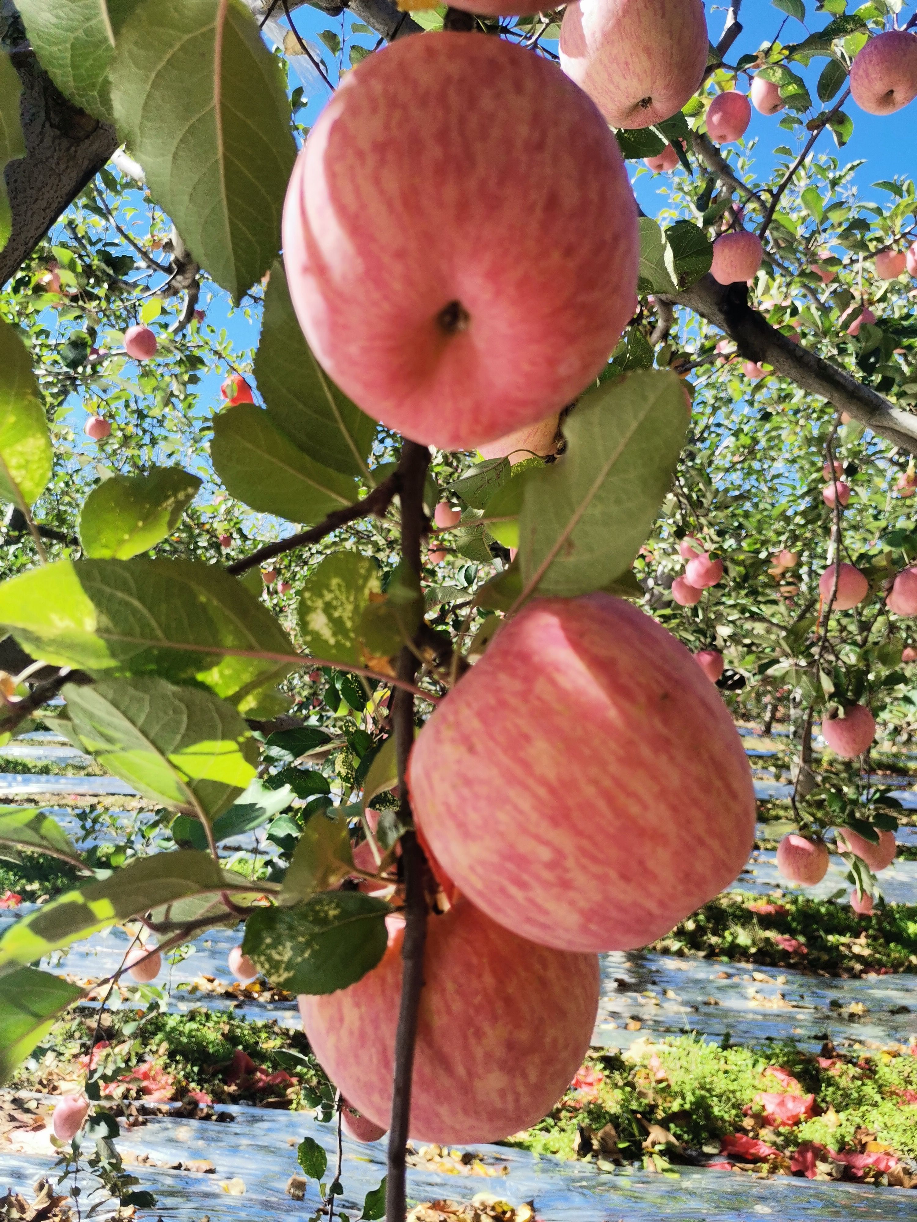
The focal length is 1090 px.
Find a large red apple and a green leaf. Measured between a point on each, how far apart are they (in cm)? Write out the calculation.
Large red apple: at (456, 239), depth ≈ 22.1 cm
Green leaf: at (603, 485), depth ≈ 24.4 cm
Offset across the image ≈ 5.8 cm
Depth offset = 24.4 − 22.1 = 2.3 cm
Straight-line distance = √(offset across the image² + depth offset²) = √(5.8² + 2.3²) = 6.2 cm
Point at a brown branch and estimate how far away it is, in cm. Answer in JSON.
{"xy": [325, 525], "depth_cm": 27.3}
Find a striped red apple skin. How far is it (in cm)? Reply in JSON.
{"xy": [585, 780], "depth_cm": 23.5}
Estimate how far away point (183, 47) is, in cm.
28.5
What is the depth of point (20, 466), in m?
0.312
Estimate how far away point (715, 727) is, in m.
0.251
